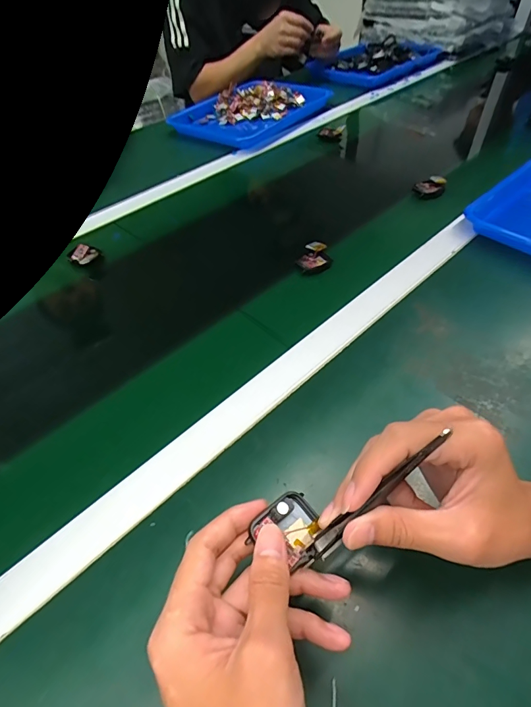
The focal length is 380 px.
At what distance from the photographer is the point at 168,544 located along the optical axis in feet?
0.977

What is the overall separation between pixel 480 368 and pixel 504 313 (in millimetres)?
103

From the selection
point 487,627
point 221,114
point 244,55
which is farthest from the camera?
point 244,55

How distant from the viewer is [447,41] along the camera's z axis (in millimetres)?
1034

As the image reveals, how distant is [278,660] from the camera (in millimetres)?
168

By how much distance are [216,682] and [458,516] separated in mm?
144

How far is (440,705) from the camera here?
0.228 metres

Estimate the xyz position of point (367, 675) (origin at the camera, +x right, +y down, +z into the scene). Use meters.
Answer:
(0.064, 0.204, 0.240)

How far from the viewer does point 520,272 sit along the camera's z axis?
1.602 feet

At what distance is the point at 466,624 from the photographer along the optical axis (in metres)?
0.252

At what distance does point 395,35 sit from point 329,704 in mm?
1490

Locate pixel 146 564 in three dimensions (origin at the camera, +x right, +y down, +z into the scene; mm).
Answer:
(-91, 161, 290)

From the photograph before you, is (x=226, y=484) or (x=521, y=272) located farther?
(x=521, y=272)

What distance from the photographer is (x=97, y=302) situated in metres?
1.059

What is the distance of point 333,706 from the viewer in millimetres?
231

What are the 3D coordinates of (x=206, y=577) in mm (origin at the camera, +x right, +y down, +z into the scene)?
(-32, 122, 206)

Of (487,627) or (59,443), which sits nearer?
(487,627)

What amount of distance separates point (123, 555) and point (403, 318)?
0.360 meters

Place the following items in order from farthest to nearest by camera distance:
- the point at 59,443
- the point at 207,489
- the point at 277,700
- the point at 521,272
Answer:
1. the point at 521,272
2. the point at 59,443
3. the point at 207,489
4. the point at 277,700

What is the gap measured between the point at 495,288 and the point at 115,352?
3.204 ft

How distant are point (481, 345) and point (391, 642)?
0.296m

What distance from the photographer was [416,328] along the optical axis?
427 mm

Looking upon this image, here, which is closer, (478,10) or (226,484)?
(226,484)
